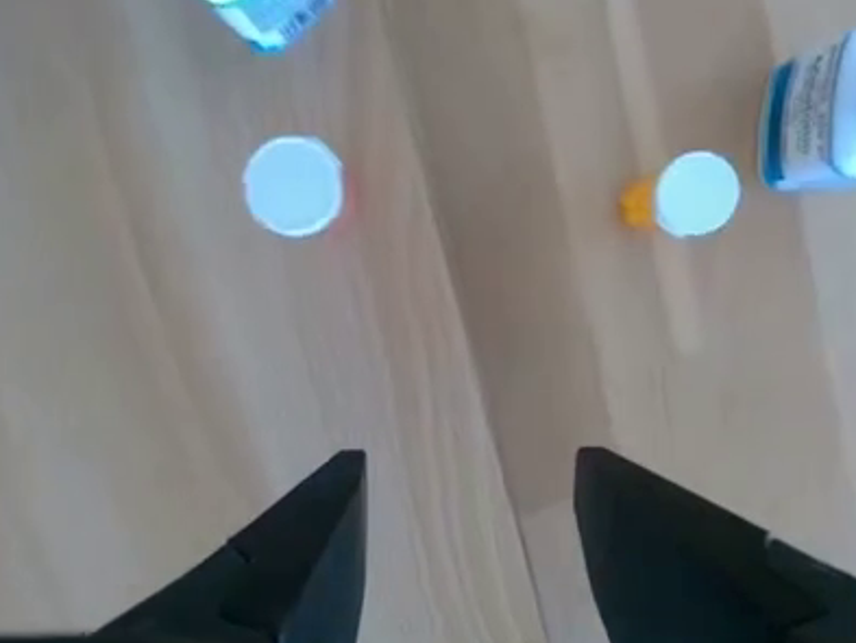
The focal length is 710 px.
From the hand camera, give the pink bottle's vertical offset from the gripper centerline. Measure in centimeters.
3.2 up
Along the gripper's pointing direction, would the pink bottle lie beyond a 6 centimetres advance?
Yes
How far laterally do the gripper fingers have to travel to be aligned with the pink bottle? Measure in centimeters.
3.9 left
